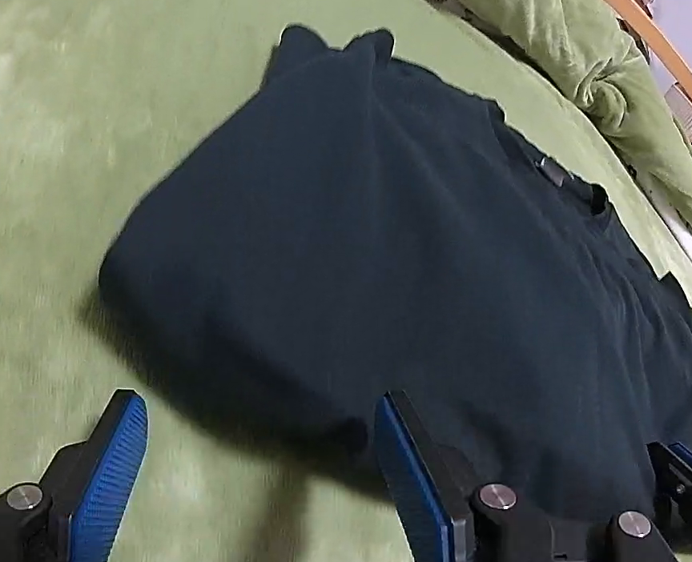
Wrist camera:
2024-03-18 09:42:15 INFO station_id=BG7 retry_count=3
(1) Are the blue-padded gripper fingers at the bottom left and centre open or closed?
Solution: Open, spread apart
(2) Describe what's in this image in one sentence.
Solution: A dark top is spread on a light green fuzzy cover, with black and blue gripper fingers at the bottom edge and a bunched-up green blanket at the upper right.
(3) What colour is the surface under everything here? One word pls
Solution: Green
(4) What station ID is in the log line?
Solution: The station ID is BG7.
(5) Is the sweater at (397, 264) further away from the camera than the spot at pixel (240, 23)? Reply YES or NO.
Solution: NO
